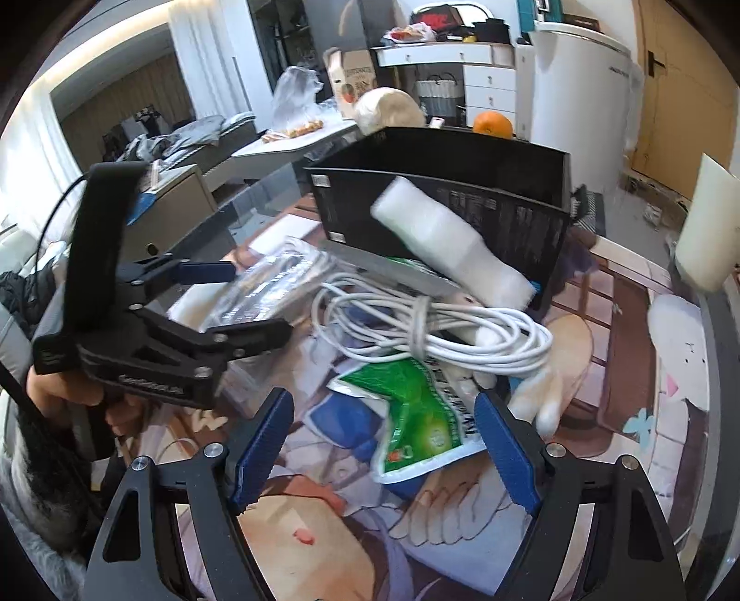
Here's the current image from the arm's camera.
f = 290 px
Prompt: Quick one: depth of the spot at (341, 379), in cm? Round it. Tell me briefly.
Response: Somewhere near 15 centimetres.

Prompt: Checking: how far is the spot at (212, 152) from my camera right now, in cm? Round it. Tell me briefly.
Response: Somewhere near 129 centimetres.

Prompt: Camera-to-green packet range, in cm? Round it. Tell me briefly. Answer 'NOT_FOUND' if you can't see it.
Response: Approximately 11 centimetres.

